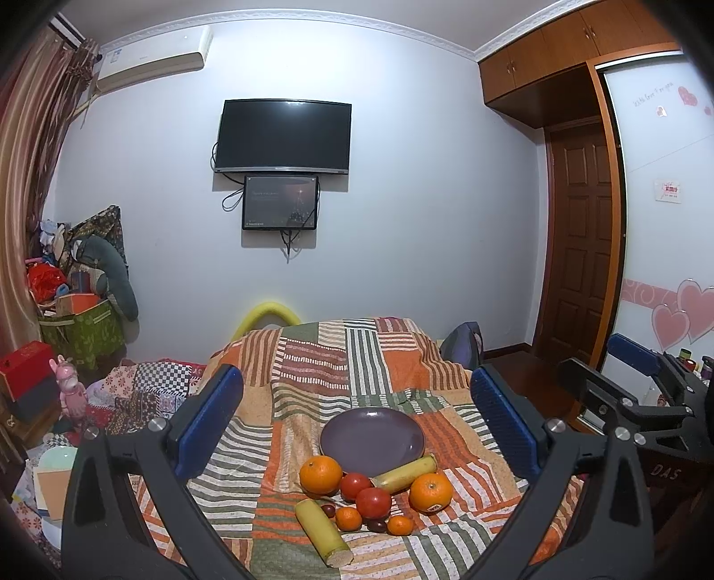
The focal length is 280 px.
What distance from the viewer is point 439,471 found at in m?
0.361

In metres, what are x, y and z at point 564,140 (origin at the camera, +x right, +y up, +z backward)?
(1.700, 1.212, -1.531)

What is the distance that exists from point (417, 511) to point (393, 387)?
382mm

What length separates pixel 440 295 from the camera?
1770 mm

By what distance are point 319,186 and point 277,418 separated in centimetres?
123.6

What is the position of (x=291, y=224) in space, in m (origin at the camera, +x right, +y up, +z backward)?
(-0.341, 0.324, -1.353)

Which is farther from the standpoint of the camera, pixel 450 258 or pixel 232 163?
pixel 450 258

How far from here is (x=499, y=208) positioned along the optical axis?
1.782 metres

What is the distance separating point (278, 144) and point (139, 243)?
38.31 inches

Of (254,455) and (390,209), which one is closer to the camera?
(254,455)

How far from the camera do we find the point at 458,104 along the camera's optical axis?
153.6cm

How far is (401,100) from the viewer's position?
1.436 meters

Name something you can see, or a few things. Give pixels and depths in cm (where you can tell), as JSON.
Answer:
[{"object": "empty purple plate", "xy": [373, 440], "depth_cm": 46.0}, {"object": "green box", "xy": [80, 330]}, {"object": "wooden door", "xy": [580, 232], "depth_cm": 155.6}, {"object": "patchwork cloth", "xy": [313, 357], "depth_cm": 70.9}, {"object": "TV", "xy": [284, 136], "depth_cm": 125.6}]

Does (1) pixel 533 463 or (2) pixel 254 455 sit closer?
(1) pixel 533 463

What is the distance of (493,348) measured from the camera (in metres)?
2.036

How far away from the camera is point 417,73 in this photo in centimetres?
141.7

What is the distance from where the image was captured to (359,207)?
4.948 ft

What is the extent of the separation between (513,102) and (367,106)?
1.115 metres
